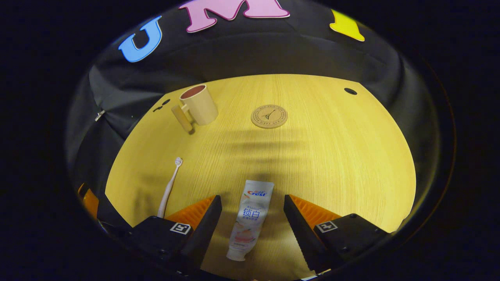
In reality, the round coaster at x=270, y=115 is 9.0 cm wide.
